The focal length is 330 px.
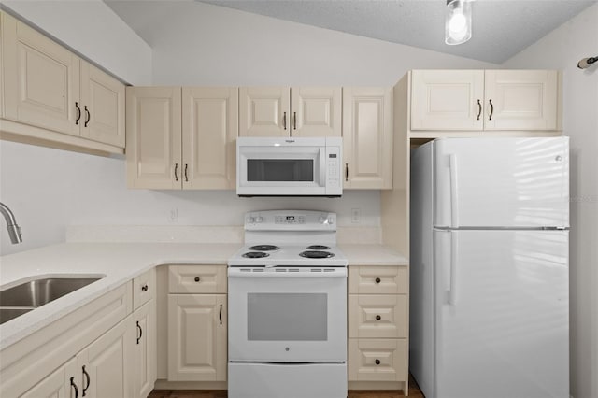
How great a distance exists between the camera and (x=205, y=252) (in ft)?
7.52

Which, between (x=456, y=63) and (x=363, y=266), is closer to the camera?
(x=363, y=266)

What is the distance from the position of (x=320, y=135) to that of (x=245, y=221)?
35.7 inches

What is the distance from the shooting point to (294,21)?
8.84 ft

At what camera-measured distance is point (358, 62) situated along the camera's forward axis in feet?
8.87

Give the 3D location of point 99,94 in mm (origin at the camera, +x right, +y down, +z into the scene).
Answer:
(-1265, -660, 2080)

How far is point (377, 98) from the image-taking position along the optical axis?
236 cm

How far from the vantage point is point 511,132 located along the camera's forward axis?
6.91 feet

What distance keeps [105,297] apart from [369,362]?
159 centimetres

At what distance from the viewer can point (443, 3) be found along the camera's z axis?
203cm

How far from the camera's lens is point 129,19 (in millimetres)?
2713

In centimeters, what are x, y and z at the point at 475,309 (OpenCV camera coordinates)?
(101, 63, 188)

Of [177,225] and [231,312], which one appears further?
[177,225]

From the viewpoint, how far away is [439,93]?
6.95 ft

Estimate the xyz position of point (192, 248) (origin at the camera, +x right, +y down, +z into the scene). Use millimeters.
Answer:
(-806, 369, 2471)

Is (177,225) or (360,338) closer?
(360,338)

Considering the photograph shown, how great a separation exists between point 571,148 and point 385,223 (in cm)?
125

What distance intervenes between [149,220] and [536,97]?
295 cm

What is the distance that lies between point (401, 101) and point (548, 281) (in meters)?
1.38

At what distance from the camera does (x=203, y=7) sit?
270 centimetres

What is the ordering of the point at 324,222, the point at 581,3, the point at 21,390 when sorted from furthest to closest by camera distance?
the point at 324,222 > the point at 581,3 > the point at 21,390

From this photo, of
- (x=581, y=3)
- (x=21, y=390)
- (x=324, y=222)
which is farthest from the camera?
(x=324, y=222)

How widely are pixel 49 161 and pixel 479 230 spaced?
311 centimetres
